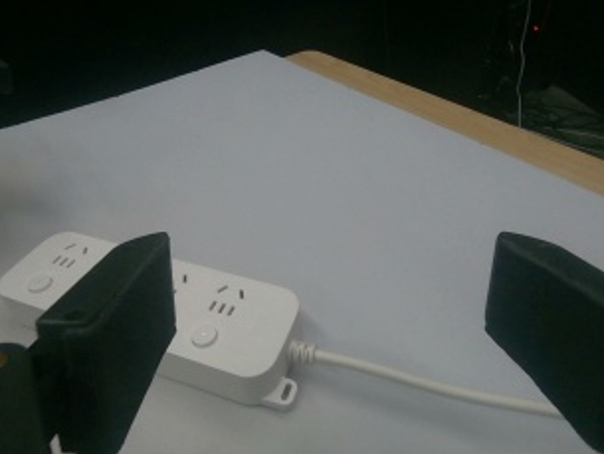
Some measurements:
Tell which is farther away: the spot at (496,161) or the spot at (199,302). spot at (496,161)
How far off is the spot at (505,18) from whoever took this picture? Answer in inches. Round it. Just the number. 70
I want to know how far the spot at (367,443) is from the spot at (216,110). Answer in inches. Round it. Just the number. 17
